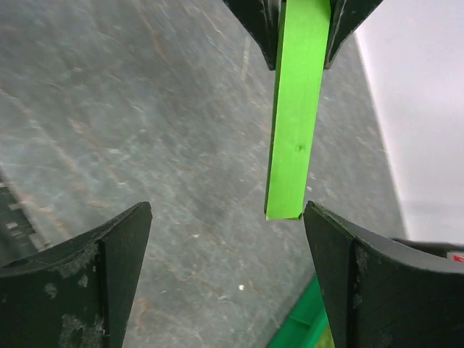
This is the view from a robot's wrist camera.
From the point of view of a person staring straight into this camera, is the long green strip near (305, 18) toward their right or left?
Left
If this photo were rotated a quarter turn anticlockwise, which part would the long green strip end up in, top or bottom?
Top
